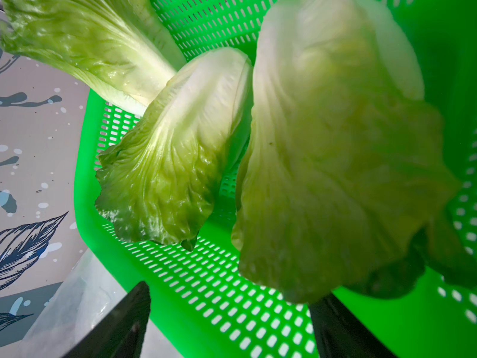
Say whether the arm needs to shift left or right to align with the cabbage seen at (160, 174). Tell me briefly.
Should be left.

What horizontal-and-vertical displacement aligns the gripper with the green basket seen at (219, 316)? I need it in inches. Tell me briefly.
Translate 0.2 inches left and 1.9 inches down.

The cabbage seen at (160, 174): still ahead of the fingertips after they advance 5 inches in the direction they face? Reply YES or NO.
NO

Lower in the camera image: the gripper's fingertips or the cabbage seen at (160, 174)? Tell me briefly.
In the camera image, the gripper's fingertips appear lower than the cabbage seen at (160, 174).

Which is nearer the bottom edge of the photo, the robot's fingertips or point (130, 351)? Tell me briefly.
Point (130, 351) is closer to the bottom edge than the robot's fingertips.

